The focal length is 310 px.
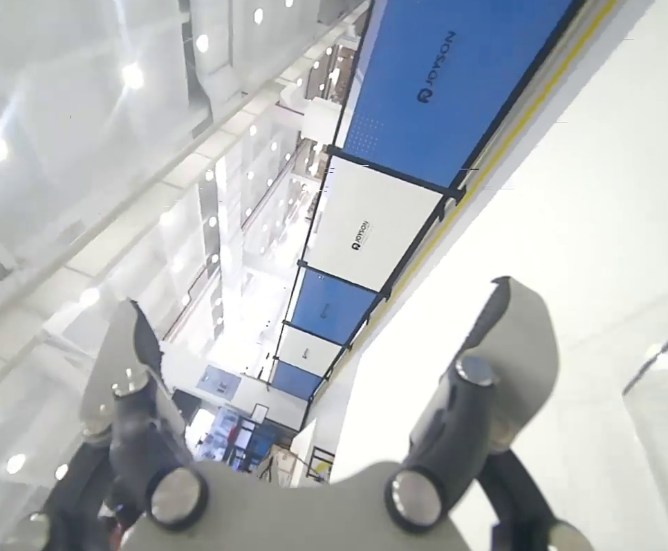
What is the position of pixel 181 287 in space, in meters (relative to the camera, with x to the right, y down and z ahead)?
(-2.445, 0.199, 4.844)

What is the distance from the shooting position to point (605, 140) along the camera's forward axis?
0.923 ft

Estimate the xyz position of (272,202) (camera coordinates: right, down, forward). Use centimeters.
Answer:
(-104.3, -123.8, 519.5)

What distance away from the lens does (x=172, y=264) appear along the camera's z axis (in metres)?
4.518

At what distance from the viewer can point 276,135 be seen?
502.1cm

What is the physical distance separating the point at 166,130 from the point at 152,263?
1.711m

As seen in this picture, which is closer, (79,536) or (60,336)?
(79,536)

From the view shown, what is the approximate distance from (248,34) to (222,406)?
476.3 centimetres

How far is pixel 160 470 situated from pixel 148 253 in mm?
4630

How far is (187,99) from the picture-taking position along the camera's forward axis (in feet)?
12.390

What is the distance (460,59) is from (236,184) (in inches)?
159.12

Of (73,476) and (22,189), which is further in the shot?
(22,189)

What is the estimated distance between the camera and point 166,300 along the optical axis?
4.648 meters

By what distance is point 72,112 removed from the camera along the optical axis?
8.979ft

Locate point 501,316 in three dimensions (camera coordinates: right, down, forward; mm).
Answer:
(46, 12, 87)

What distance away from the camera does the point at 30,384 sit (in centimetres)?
324.0

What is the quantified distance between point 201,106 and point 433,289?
4572mm

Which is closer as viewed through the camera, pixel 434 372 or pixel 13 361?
pixel 434 372

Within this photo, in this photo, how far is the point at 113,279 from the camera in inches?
142.22

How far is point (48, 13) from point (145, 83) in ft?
3.107

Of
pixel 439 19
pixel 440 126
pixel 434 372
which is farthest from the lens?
pixel 440 126

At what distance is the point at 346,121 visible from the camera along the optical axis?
1.857 metres

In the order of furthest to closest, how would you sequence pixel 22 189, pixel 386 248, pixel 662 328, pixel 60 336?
1. pixel 60 336
2. pixel 22 189
3. pixel 386 248
4. pixel 662 328
